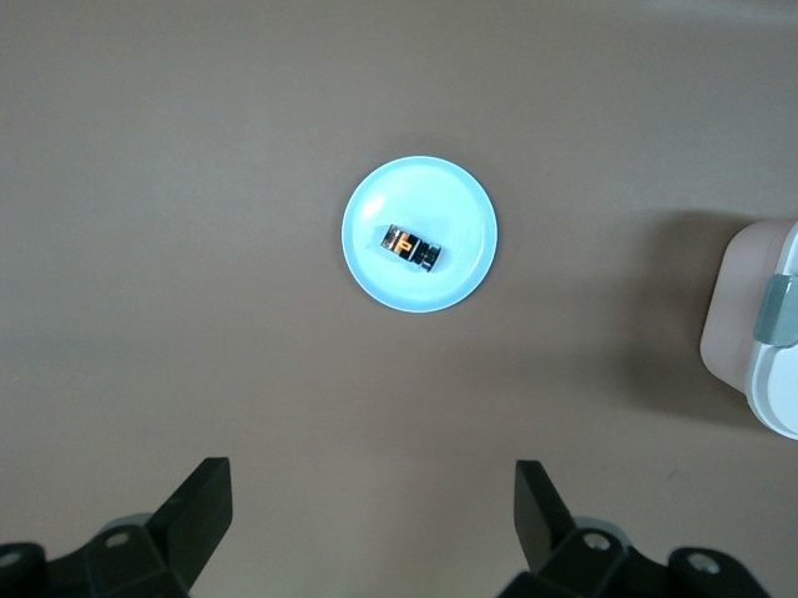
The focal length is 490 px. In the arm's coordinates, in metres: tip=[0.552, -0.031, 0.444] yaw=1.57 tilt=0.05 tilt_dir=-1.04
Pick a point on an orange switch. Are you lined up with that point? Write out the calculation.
Orange switch: at (412, 244)
Spot straight below the gripper: (409, 313)
Error right in the image ~ 0.006 m
Error up in the image ~ 0.086 m
Image right, in the arm's axes = (cos(yaw), sin(yaw)) = (cos(1.57), sin(1.57)) = (0.001, 1.000)
Image up, in the arm's axes = (-sin(yaw), cos(yaw)) = (-1.000, 0.001)
Move = error right * image right + error up * image up = 0.006 * (0.001, 1.000) + 0.086 * (-1.000, 0.001) = (-0.086, 0.006) m
Goal = tip + move = (0.552, -0.031) + (-0.086, 0.006) = (0.466, -0.025) m
Length of the move = sqrt((-0.086)**2 + 0.006**2) = 0.086 m
Lined up (within 0.02 m)? 0.086 >= 0.02, so no
